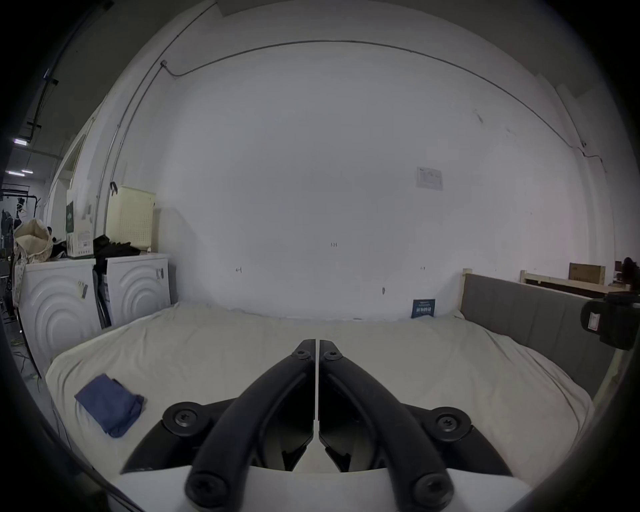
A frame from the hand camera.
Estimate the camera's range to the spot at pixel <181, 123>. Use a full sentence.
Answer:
Relative to the camera, the spot at pixel <181, 123> sits at a depth of 48.0 in.
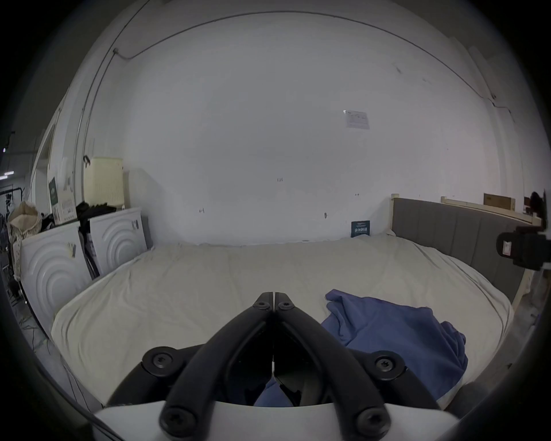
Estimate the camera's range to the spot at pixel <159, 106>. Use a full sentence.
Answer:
Relative to the camera, the spot at pixel <159, 106> sits at a depth of 41.1 in.
